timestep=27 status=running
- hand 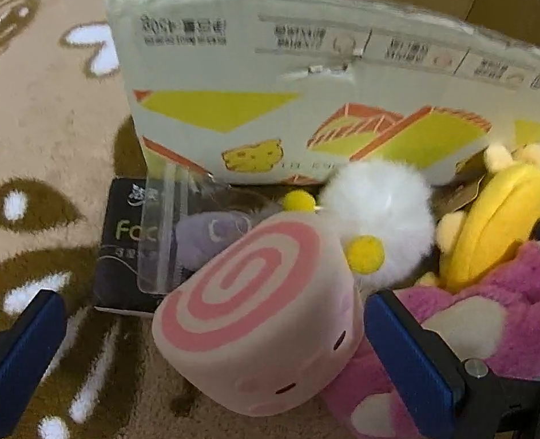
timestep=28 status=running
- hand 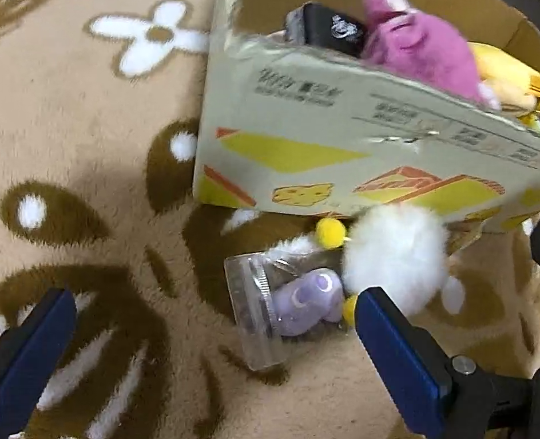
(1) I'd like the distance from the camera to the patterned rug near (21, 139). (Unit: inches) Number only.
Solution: 6.6
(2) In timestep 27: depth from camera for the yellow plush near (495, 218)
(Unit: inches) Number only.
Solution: 5.4
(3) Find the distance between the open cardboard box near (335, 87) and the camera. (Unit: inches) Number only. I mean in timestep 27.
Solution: 4.8
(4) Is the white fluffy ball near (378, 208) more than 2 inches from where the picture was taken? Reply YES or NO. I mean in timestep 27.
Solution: YES
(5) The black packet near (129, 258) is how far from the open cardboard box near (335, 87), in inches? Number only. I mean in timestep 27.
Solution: 4.4
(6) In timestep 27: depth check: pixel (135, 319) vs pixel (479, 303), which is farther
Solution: pixel (135, 319)
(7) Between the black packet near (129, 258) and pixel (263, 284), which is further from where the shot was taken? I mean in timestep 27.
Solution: black packet near (129, 258)
